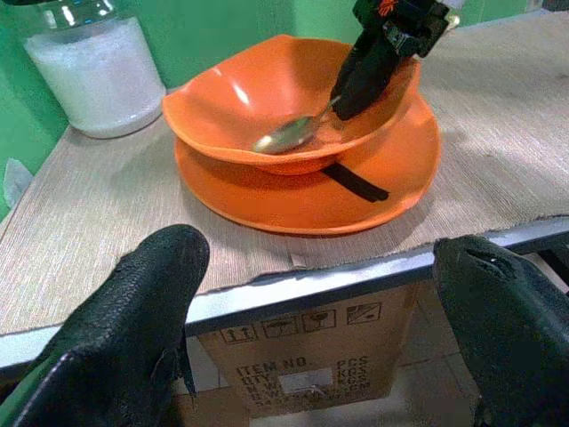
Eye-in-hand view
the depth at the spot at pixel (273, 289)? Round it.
22 centimetres
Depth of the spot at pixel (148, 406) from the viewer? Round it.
7 centimetres
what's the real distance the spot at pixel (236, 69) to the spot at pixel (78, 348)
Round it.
32 centimetres
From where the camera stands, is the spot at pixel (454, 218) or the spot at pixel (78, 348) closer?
the spot at pixel (78, 348)
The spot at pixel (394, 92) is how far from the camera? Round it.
26 centimetres
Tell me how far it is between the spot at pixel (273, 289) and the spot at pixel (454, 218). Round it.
13 centimetres
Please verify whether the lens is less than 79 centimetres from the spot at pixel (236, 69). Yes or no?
yes
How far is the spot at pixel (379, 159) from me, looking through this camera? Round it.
28 centimetres
